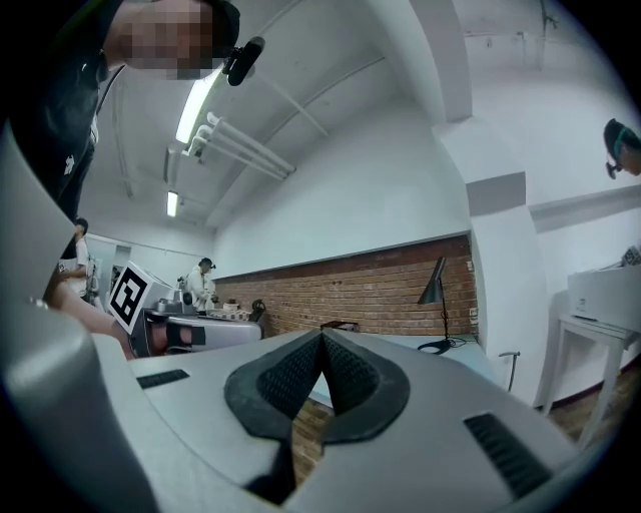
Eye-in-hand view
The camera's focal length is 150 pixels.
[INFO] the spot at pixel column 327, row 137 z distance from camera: 5.6 ft
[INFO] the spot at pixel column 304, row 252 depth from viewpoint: 5.2 ft
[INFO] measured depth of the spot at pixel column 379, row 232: 3.6 ft
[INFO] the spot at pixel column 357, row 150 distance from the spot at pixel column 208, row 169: 7.0 ft
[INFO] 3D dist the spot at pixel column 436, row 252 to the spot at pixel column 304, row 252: 3.9 ft
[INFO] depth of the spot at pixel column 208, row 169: 5.8 ft
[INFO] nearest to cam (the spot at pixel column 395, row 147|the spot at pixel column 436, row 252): The spot at pixel column 436, row 252
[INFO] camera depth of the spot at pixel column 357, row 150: 4.4 ft
